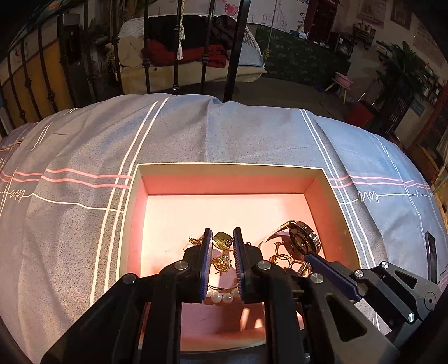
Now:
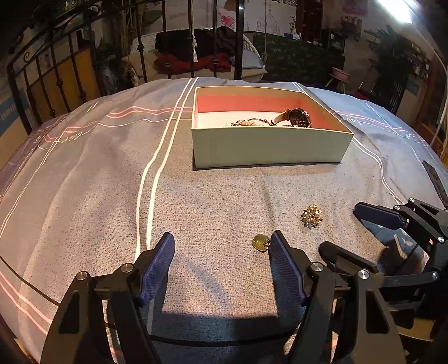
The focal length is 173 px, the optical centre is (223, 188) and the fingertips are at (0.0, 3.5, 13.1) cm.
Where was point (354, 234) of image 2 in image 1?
out of view
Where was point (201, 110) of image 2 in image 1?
[152, 192]
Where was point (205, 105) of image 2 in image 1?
[157, 186]
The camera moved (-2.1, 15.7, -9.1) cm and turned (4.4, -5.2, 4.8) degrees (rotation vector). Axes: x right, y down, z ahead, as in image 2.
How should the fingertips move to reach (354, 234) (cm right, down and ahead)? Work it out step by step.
Same point in image 1: out of view, so can't triangulate
Depth ≈ 12.3 cm
Right of the camera ≈ 12.2 cm
Down from the camera ≈ 4.3 cm
Offset = (right, down, depth) − fingertips = (12.2, 4.3, 12.3) − (0.0, 3.5, 13.1) = (12.2, 0.8, -0.8) cm
Between the fingers? no
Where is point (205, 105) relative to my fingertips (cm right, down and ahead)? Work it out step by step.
Same point in image 1: (157, 186)
Lens distortion: too large to triangulate
Depth ≈ 26.7 cm
Right of the camera ≈ -3.1 cm
Down from the camera ≈ -14.1 cm
Offset = (right, down, depth) − fingertips = (-3.1, -14.1, 26.7) − (0.0, 3.5, 13.1) = (-3.1, -17.6, 13.6) cm
Between the fingers? no
